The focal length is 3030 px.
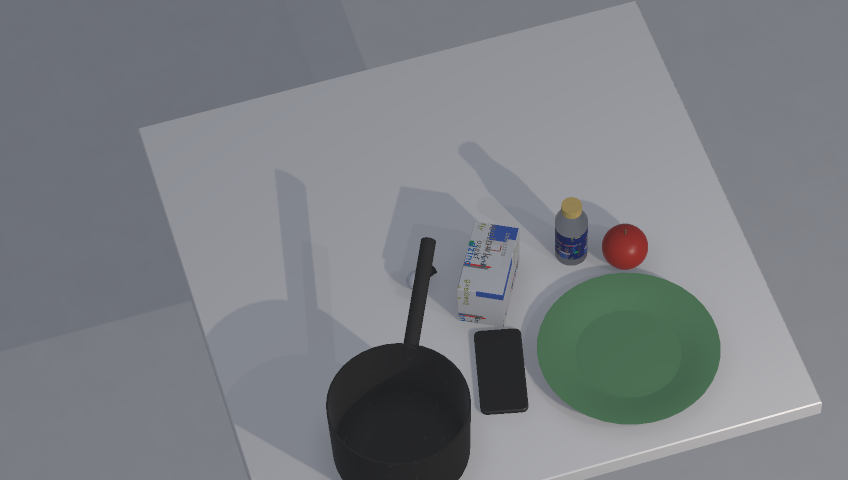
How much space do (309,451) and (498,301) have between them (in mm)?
346

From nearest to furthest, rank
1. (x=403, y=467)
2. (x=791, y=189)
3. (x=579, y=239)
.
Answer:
(x=403, y=467)
(x=579, y=239)
(x=791, y=189)

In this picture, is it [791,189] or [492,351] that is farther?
[791,189]

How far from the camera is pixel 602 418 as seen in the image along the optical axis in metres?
4.252

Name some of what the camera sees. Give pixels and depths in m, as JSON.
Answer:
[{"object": "phone", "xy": [501, 371], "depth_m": 4.318}, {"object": "pot", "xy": [401, 404], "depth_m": 4.295}]

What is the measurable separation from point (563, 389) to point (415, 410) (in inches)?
8.34

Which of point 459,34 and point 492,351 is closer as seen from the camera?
point 492,351

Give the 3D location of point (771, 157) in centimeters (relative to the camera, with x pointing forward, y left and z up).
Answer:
(559.2, -64.2, 15.3)

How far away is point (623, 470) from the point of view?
17.065 feet

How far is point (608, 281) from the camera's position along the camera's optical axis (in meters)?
4.393

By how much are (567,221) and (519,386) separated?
253mm

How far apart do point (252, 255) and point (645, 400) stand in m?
0.629

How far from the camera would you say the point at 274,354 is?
14.296 feet

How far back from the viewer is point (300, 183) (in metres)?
4.539

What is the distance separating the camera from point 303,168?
179.36 inches

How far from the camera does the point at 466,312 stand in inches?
171.70

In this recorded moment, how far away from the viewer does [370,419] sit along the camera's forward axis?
4281 mm

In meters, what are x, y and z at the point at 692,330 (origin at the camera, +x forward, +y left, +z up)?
(4.345, -0.386, -0.130)
